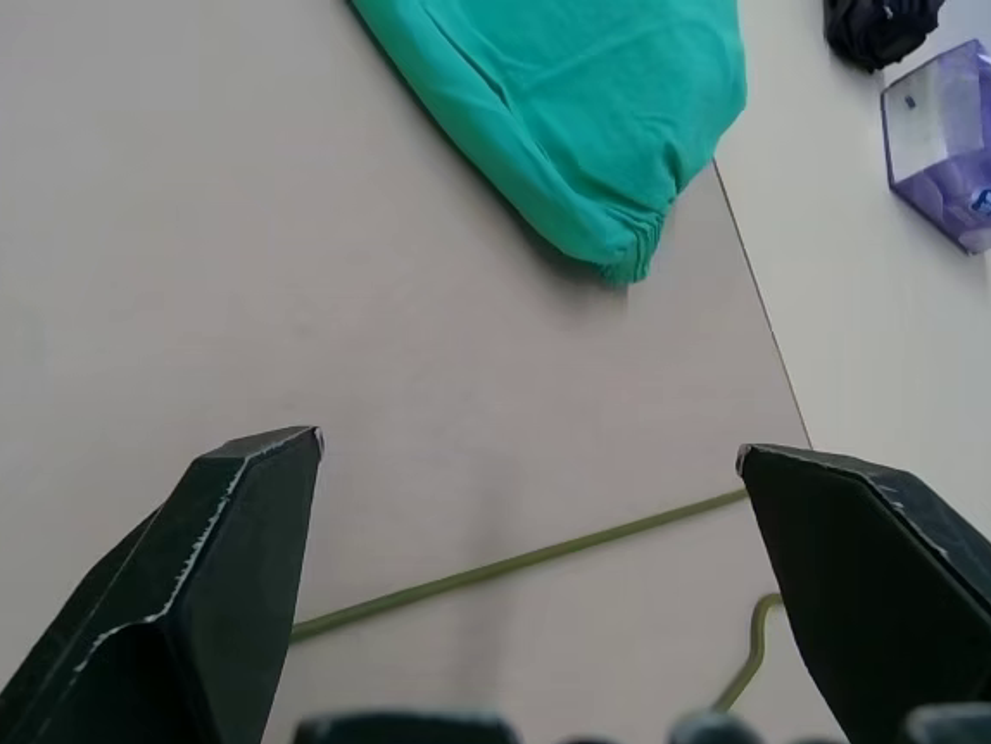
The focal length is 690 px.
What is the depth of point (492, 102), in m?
0.231
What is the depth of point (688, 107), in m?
0.250
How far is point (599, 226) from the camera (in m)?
0.240
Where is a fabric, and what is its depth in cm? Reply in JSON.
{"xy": [872, 33], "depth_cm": 44.9}
